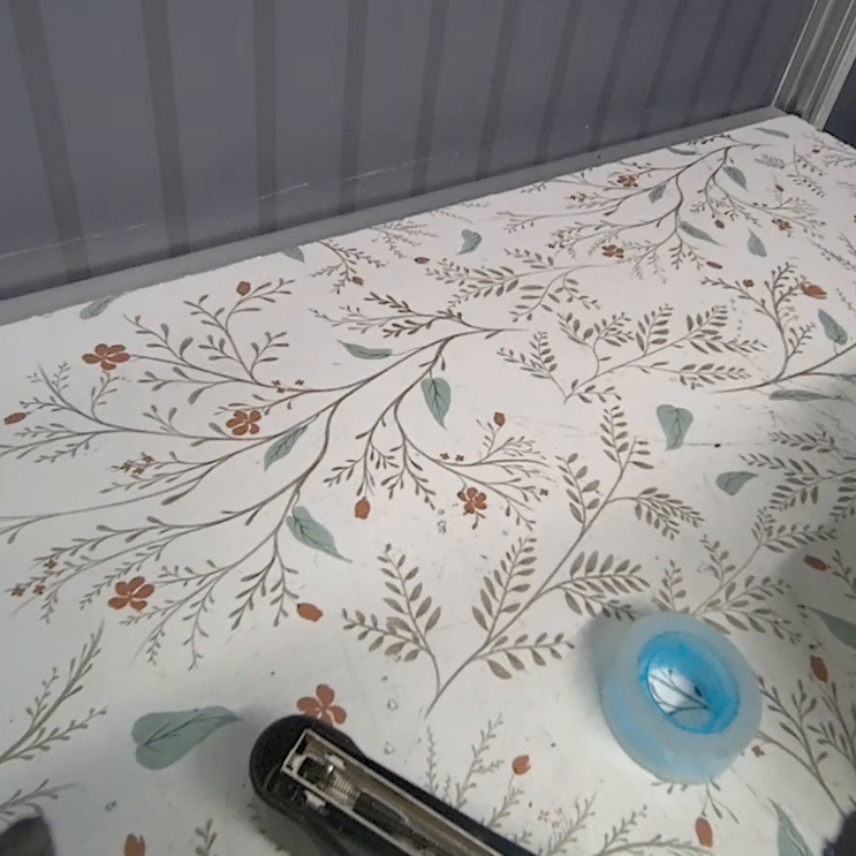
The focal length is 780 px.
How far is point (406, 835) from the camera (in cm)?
21.2
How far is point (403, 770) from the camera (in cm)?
25.2
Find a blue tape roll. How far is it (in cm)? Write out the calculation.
Location: (682, 699)
Edges: (624, 750), (731, 643)
Size in the image = √((731 − 624)² + (750 − 643)²) = 151 px
Physical size ≈ 5.3 cm
Distance = focal length × physical size / size in the image = 780 × 5.3 / 151 = 27.4 cm
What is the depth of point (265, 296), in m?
0.41
